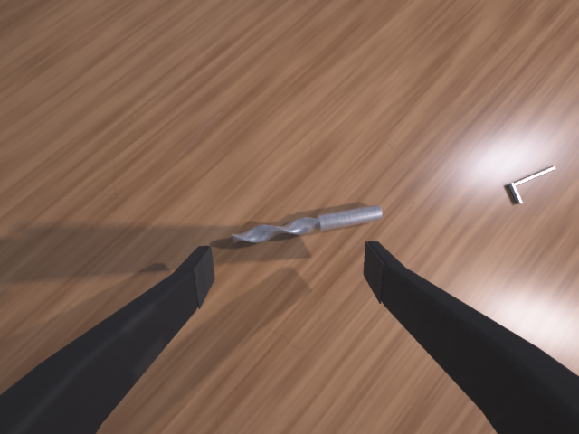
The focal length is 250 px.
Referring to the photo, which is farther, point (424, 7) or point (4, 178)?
point (424, 7)

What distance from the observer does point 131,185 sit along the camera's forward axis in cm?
15.3

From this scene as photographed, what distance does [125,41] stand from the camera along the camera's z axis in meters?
0.163

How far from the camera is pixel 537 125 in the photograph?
0.638ft

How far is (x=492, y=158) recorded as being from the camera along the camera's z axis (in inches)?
7.32

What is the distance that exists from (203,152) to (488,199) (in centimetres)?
20.1

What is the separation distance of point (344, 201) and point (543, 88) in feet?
0.621

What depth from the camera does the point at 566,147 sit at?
195mm

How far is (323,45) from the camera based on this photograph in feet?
0.590

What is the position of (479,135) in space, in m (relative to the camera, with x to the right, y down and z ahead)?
(0.140, -0.060, 0.187)

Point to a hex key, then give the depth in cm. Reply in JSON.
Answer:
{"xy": [525, 180], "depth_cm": 18.3}

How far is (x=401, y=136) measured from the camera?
0.587 ft

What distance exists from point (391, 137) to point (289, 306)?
13.3 cm

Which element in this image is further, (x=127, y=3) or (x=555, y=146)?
(x=555, y=146)

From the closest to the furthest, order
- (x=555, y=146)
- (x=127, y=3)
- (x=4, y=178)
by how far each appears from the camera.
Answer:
(x=4, y=178) → (x=127, y=3) → (x=555, y=146)

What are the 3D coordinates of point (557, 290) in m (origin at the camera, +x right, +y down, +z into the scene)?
(0.190, 0.052, 0.179)

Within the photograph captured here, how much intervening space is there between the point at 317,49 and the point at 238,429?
0.246 meters

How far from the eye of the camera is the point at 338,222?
0.510 ft
